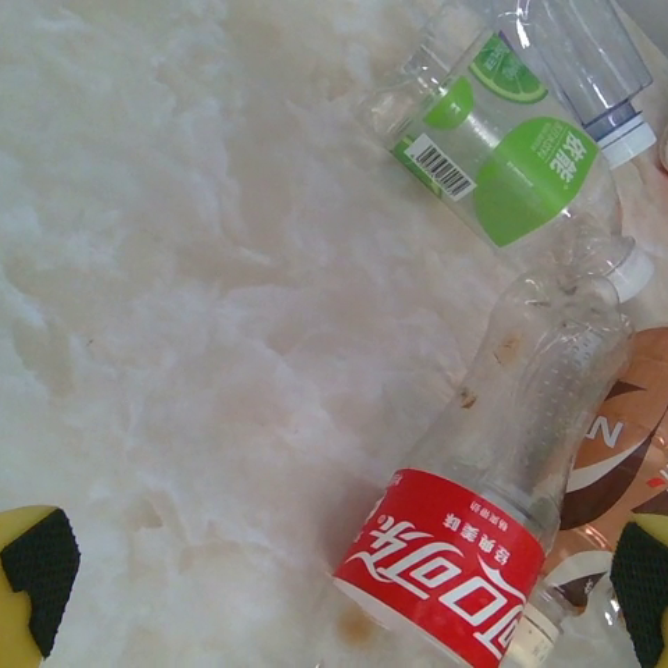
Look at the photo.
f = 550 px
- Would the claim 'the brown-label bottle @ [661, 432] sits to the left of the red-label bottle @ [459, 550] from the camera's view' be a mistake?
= yes
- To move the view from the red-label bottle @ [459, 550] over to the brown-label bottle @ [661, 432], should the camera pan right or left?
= right
